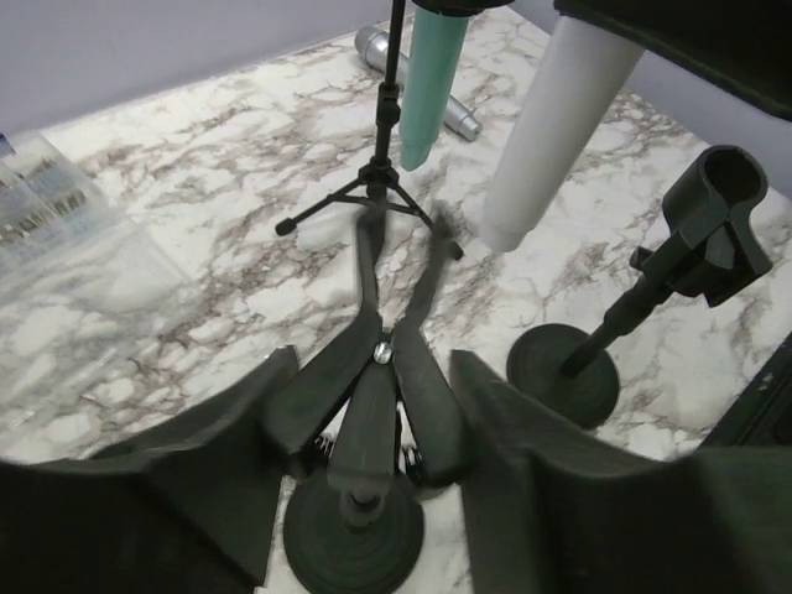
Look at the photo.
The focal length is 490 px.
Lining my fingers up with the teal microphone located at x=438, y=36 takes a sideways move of 0.030 metres right.
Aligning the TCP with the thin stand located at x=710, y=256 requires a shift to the right.
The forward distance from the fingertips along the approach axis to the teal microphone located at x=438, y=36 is 0.230 metres.
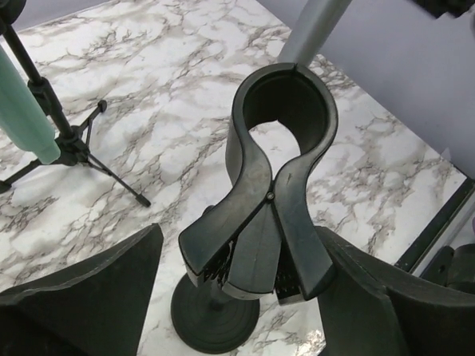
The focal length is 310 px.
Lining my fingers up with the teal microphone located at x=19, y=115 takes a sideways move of 0.164 metres left.
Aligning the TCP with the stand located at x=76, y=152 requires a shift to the left.
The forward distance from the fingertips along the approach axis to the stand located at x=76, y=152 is 0.213 metres.
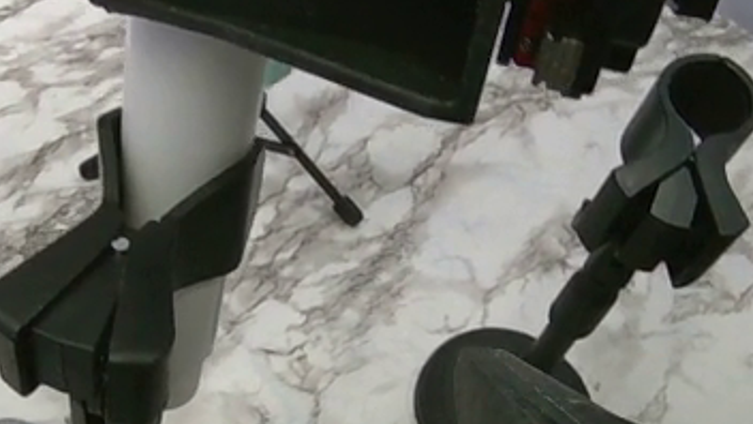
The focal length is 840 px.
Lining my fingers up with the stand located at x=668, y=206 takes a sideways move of 0.166 metres right.
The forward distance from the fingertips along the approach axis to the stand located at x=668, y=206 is 0.141 metres.
